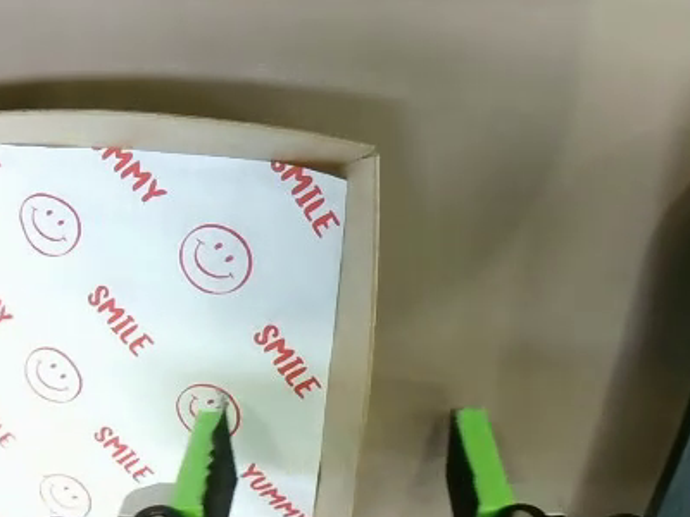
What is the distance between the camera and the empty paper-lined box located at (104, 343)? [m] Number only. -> 0.156
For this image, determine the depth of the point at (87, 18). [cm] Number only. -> 13.3
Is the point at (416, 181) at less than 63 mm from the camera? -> no
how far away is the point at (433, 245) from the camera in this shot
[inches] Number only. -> 5.7
